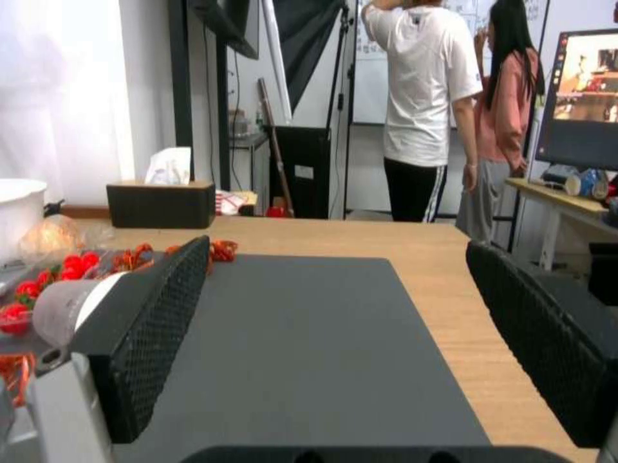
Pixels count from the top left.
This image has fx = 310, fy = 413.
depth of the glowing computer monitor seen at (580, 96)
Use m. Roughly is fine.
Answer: 1.08 m
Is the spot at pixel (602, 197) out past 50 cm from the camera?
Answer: yes
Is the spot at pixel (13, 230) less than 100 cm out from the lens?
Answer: yes
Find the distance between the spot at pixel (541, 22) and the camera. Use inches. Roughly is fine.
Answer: 93 in
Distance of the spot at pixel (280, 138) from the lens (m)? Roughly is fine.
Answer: 2.80 m
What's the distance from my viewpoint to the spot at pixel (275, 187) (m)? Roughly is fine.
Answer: 2.92 m
